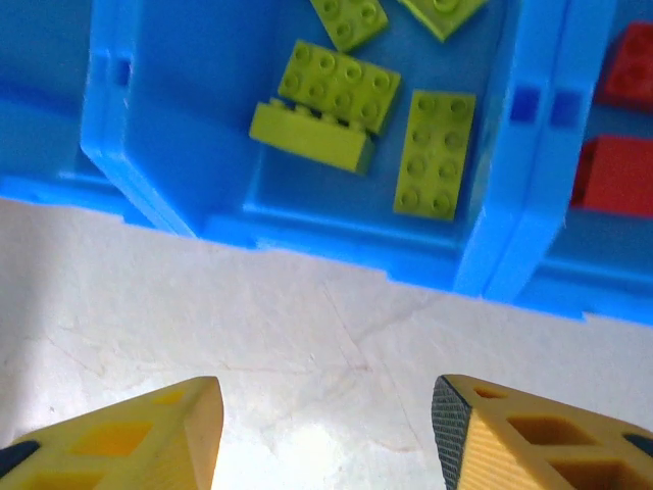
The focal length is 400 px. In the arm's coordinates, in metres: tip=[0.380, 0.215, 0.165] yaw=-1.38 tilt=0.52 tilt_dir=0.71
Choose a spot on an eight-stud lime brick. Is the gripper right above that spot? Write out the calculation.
Eight-stud lime brick: pixel (332, 143)
Where the gripper would land: (396, 302)
Error right in the image ≈ -0.028 m
Error up in the image ≈ 0.087 m
Image right, in the arm's axes = (cos(yaw), sin(yaw)) = (cos(-1.38), sin(-1.38)) = (0.190, -0.982)
Image up, in the arm's axes = (-sin(yaw), cos(yaw)) = (0.982, 0.190)
Move = error right * image right + error up * image up = -0.028 * (0.190, -0.982) + 0.087 * (0.982, 0.190) = (0.080, 0.044) m
Goal = tip + move = (0.380, 0.215) + (0.080, 0.044) = (0.460, 0.259) m
Distance to move = sqrt(0.080^2 + 0.044^2) = 0.091 m
Lined up (within 0.02 m)? 0.091 >= 0.02, so no
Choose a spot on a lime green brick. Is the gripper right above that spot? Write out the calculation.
Lime green brick: pixel (441, 117)
Where the gripper would land: (396, 302)
Error right in the image ≈ 0.026 m
Error up in the image ≈ 0.099 m
Image right, in the arm's axes = (cos(yaw), sin(yaw)) = (cos(-1.38), sin(-1.38)) = (0.190, -0.982)
Image up, in the arm's axes = (-sin(yaw), cos(yaw)) = (0.982, 0.190)
Move = error right * image right + error up * image up = 0.026 * (0.190, -0.982) + 0.099 * (0.982, 0.190) = (0.102, -0.007) m
Goal = tip + move = (0.380, 0.215) + (0.102, -0.007) = (0.482, 0.208) m
Distance to move = sqrt(0.102^2 + (-0.007)^2) = 0.102 m
Lined up (within 0.02 m)? 0.102 >= 0.02, so no
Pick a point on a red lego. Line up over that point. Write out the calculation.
Red lego: pixel (626, 89)
Where the gripper would land: (396, 302)
Error right in the image ≈ 0.107 m
Error up in the image ≈ 0.104 m
Image right, in the arm's axes = (cos(yaw), sin(yaw)) = (cos(-1.38), sin(-1.38)) = (0.190, -0.982)
Image up, in the arm's axes = (-sin(yaw), cos(yaw)) = (0.982, 0.190)
Move = error right * image right + error up * image up = 0.107 * (0.190, -0.982) + 0.104 * (0.982, 0.190) = (0.122, -0.085) m
Goal = tip + move = (0.380, 0.215) + (0.122, -0.085) = (0.502, 0.130) m
Distance to move = sqrt(0.122^2 + (-0.085)^2) = 0.149 m
Lined up before the move (within 0.02 m)? 0.149 >= 0.02, so no
